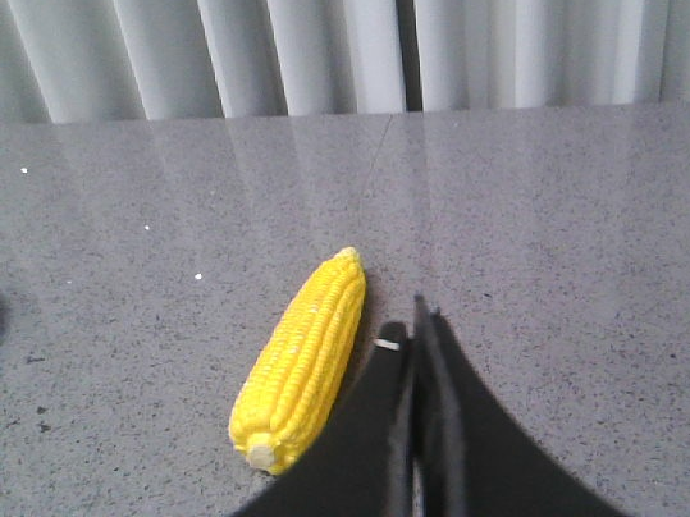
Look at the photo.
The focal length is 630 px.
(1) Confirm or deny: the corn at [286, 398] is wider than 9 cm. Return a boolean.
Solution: false
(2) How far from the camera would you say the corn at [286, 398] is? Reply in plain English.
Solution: Maybe 32.6 cm.
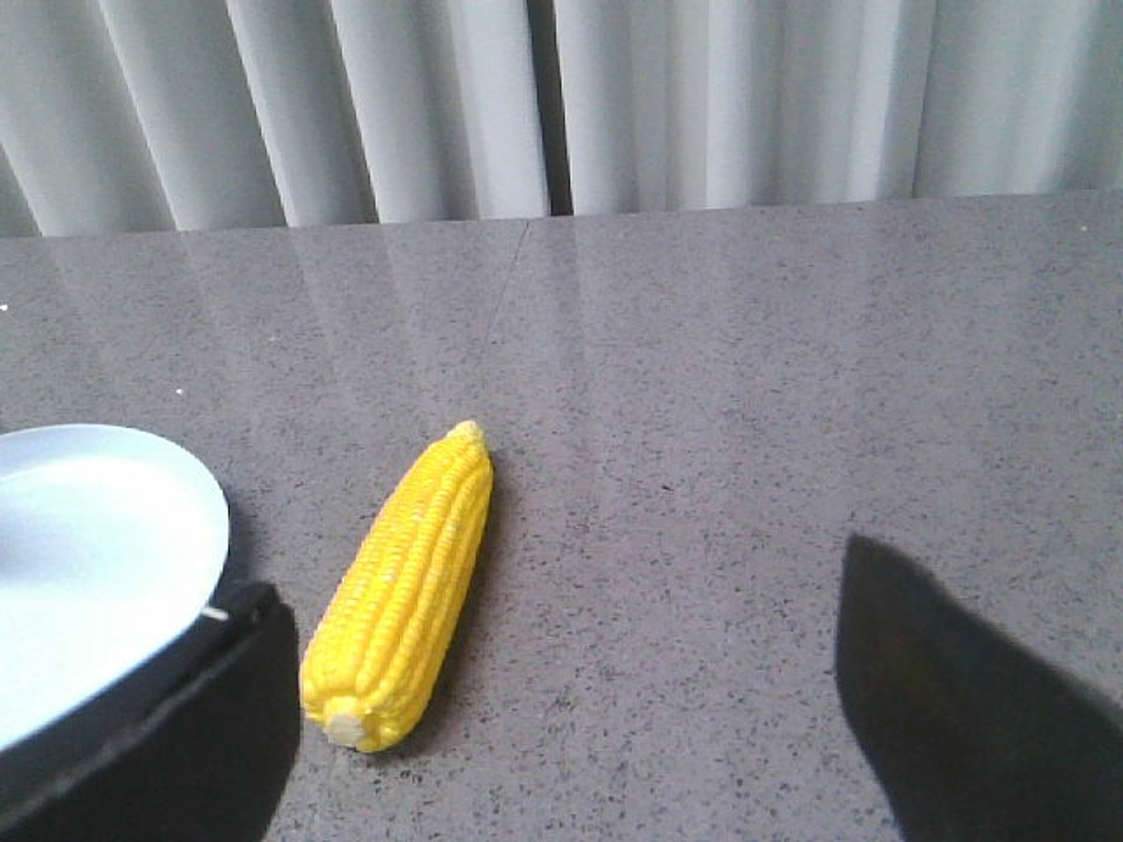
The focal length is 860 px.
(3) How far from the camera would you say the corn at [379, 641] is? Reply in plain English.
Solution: Maybe 31.4 cm.
